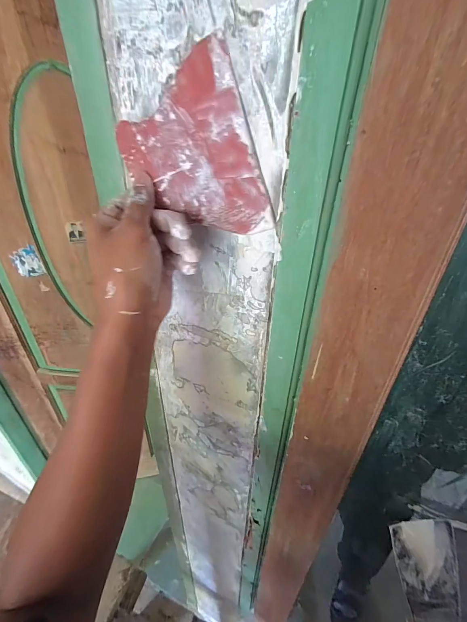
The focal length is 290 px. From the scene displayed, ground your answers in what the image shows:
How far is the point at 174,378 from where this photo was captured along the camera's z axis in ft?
1.262

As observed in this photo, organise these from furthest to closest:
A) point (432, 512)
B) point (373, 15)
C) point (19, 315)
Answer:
point (19, 315) → point (432, 512) → point (373, 15)

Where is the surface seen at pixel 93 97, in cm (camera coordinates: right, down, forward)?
(-11.5, -17.5, 23.8)

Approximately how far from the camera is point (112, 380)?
8.39 inches

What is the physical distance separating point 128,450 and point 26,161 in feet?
2.513

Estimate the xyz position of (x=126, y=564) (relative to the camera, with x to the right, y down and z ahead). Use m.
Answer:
(-0.127, 0.301, 0.343)

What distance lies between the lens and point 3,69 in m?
0.598

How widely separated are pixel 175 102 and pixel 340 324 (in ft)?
0.672

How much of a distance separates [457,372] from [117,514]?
0.984 ft

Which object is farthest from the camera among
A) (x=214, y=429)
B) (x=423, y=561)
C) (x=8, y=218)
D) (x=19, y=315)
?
(x=19, y=315)

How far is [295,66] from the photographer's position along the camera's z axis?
168 mm

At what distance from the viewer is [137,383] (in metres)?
0.239

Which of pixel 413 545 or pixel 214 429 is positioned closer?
pixel 413 545

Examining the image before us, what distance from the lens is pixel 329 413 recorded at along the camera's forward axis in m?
0.288

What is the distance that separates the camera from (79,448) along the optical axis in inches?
8.43

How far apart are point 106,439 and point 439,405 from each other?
272mm

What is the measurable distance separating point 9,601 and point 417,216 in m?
0.379

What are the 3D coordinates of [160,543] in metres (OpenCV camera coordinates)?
(-0.312, 0.998, 1.240)

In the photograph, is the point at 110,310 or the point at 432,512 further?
the point at 432,512

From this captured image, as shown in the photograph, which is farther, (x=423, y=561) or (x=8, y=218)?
(x=8, y=218)

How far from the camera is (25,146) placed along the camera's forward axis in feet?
2.215

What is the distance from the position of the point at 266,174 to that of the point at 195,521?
69.0 cm

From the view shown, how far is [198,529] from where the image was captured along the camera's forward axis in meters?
0.634
